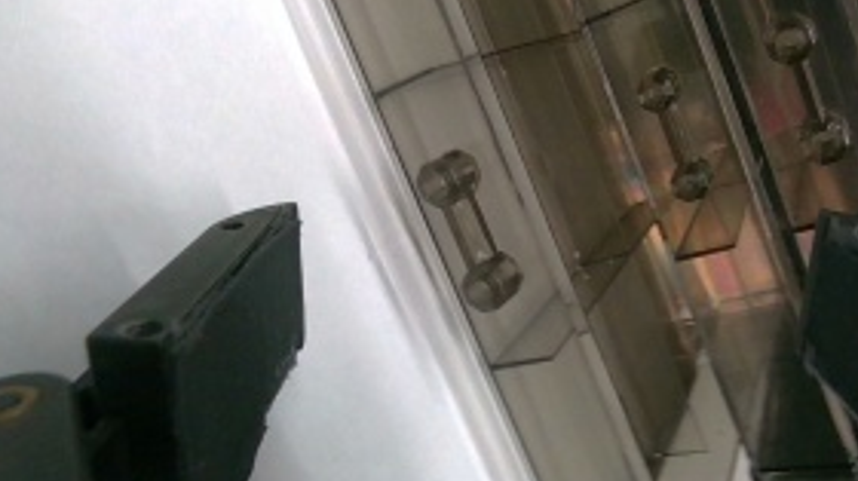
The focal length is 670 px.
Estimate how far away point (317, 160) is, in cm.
13.8
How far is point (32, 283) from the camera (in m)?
0.089
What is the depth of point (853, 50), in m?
0.154
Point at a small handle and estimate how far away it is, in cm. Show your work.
Location: (448, 176)
Edge pixels: (439, 156), (501, 303)
Size in pixels = sqrt((501 - 439)^2 + (303 - 156)^2) = 160 px
True size ≈ 3.5 cm
Depth = focal length * true size / size in pixels = 670 * 3.5 / 160 = 14.7 cm
